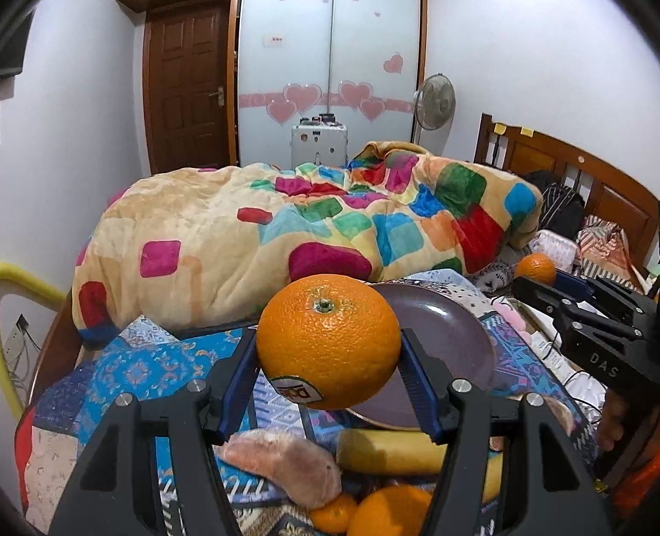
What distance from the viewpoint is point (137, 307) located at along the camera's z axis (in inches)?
16.38

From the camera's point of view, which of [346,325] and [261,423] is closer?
[346,325]

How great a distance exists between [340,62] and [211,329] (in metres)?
2.015

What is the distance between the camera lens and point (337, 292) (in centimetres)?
10.2

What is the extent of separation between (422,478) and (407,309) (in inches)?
7.88

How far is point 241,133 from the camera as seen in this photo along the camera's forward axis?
1699 millimetres

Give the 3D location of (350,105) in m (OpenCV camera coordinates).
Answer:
(0.155, -1.253, 1.770)

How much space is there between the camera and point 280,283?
43.9 centimetres

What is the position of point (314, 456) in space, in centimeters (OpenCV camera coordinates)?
(-1.1, 13.4, 15.4)

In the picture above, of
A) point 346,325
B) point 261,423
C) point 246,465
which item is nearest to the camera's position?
point 346,325

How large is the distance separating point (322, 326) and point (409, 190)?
0.795 meters

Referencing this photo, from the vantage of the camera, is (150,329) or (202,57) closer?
(150,329)

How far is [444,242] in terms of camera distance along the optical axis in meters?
0.562

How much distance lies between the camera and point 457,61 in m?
1.312

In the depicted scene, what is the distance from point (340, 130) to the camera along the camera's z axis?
59.86 inches

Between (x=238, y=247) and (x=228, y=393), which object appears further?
(x=238, y=247)

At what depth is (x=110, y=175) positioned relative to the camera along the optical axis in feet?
4.685

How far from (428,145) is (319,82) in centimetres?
99.6

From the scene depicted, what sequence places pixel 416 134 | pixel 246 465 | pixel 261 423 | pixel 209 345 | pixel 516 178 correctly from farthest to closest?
pixel 416 134
pixel 516 178
pixel 209 345
pixel 261 423
pixel 246 465

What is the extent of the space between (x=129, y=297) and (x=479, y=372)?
1.943 feet

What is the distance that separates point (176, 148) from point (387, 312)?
2.734 m

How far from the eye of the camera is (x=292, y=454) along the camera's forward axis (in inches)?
6.16

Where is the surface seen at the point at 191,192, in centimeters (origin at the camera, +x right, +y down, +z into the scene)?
(-39.0, -21.1, 65.2)
